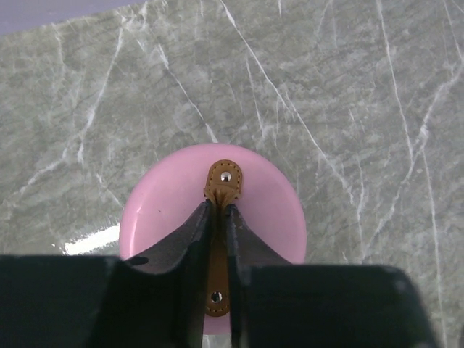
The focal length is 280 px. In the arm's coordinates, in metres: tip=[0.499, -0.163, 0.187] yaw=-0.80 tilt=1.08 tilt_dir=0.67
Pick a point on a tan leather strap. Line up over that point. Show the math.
Tan leather strap: at (222, 188)
Where the gripper would land: (219, 209)
Error right in the picture ≈ 0.001 m
Error up in the picture ≈ 0.011 m
Picture right, in the arm's axes = (cos(yaw), sin(yaw)) = (cos(-0.80), sin(-0.80)) = (0.697, -0.717)
Picture up, in the arm's axes = (-sin(yaw), cos(yaw)) = (0.717, 0.697)
Move = error right · picture right + error up · picture up = 0.001 · (0.697, -0.717) + 0.011 · (0.717, 0.697) = (0.009, 0.007) m
New position = tip + move = (0.499, -0.163) + (0.009, 0.007) = (0.508, -0.156) m
Length of the move = √(0.009² + 0.007²) = 0.011 m
Lined up before the move (within 0.02 m)? 0.011 < 0.02, so yes
